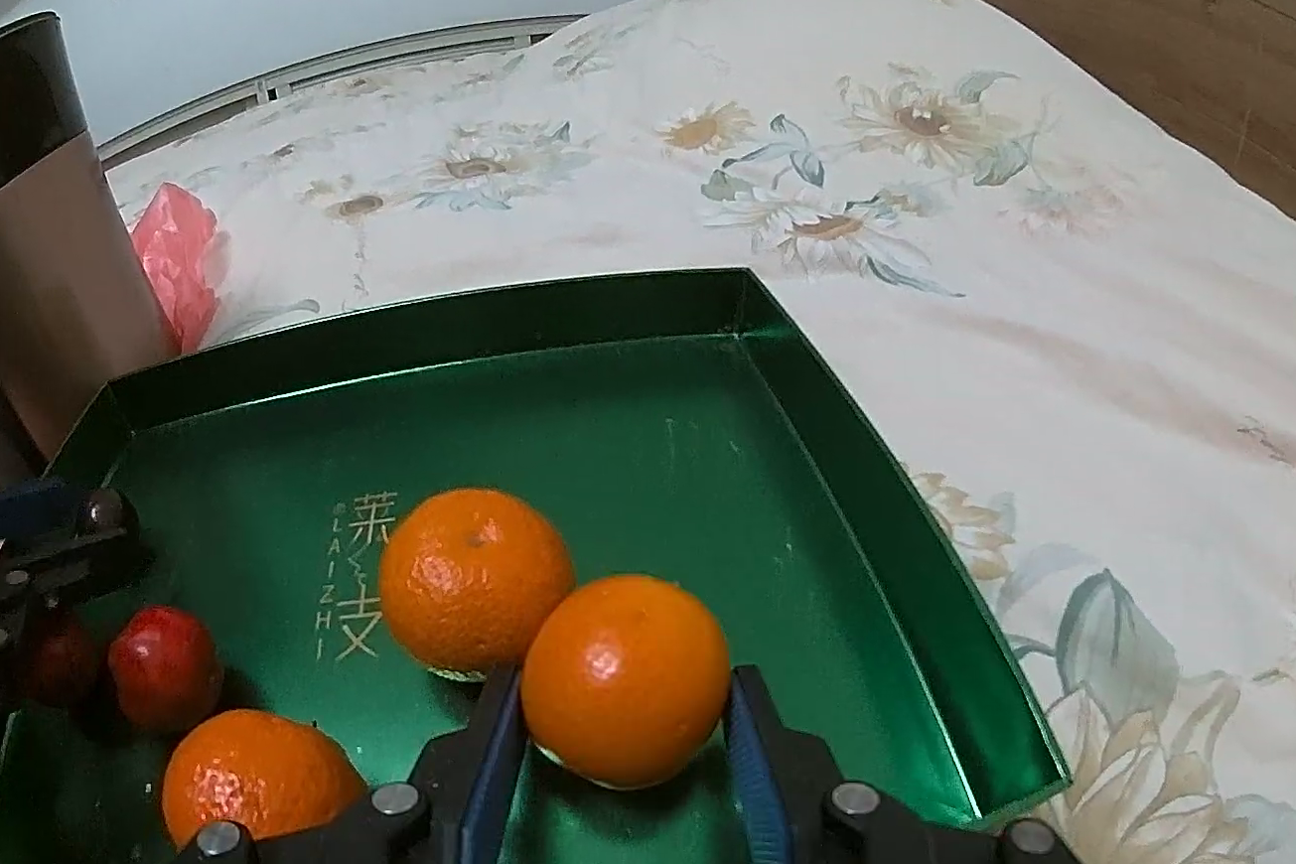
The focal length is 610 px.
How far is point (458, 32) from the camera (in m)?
1.348
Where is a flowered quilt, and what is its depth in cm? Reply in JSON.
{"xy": [1036, 325], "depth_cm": 24.3}
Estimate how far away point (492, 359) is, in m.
0.240
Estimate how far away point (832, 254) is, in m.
0.285
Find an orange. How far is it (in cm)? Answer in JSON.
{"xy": [628, 670], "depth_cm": 10.0}
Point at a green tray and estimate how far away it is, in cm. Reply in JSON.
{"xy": [666, 414], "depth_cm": 21.7}
